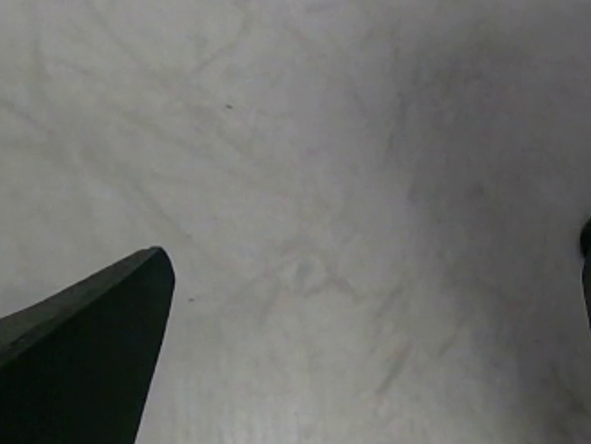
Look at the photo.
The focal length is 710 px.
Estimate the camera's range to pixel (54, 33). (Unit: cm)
26.6 centimetres, roughly.
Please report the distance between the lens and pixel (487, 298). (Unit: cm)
It's about 32.3 centimetres away.
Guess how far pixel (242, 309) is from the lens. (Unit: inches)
Somewhere near 10.7 inches.
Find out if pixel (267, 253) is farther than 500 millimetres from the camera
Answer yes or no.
no
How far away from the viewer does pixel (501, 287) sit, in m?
Somewhere near 0.329 metres.
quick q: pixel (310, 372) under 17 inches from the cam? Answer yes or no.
yes
